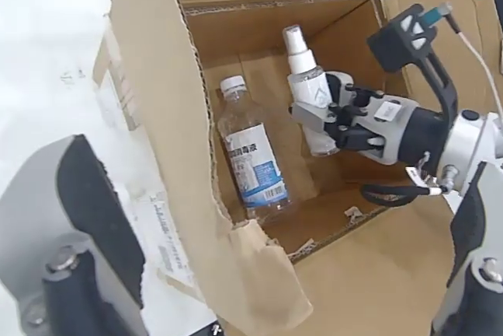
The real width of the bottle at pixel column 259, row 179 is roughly 5.2 cm.
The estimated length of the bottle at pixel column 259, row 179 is 17.4 cm.
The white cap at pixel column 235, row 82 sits 45.1 cm from the camera.
